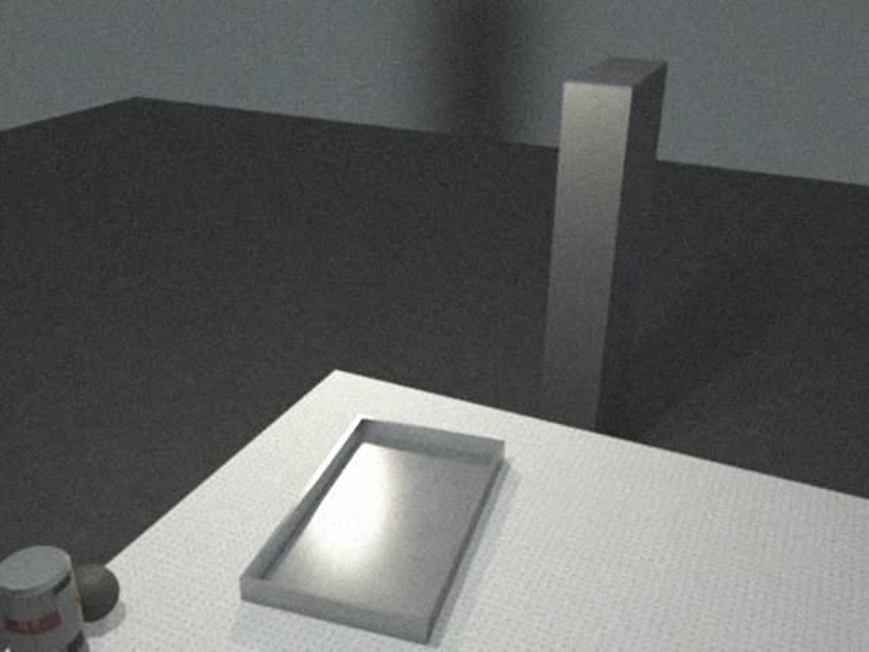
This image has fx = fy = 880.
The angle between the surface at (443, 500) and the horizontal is 0 degrees.
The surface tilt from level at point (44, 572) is 0 degrees.
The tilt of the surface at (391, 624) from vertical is 0 degrees.
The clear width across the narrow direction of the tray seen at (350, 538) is 19.5 cm.
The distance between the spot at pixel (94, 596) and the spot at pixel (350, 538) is 28.1 cm.
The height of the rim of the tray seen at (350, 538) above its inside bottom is 2.4 cm.
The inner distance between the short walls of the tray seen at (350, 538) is 33.0 cm.
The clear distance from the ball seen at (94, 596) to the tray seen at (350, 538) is 12.0 cm.
